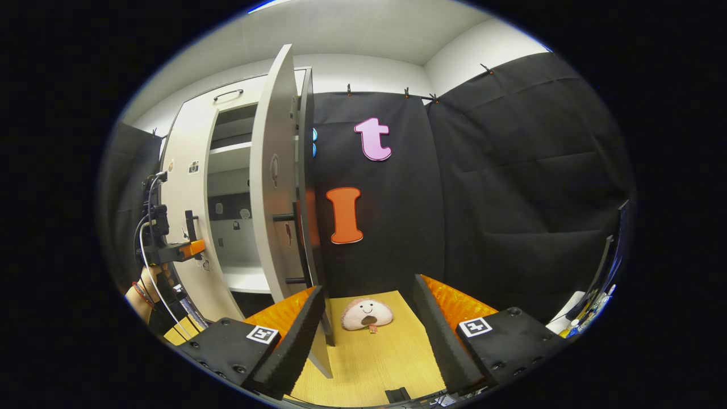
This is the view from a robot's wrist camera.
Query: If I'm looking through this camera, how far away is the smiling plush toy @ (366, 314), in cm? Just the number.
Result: 62.6
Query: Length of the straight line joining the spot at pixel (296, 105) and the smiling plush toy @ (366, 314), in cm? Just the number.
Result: 85.5
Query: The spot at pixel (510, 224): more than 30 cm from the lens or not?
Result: Yes
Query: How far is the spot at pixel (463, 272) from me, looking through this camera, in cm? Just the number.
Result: 86.5
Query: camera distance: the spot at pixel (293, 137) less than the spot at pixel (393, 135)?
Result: Yes
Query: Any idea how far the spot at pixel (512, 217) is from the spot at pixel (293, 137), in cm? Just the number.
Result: 91.6
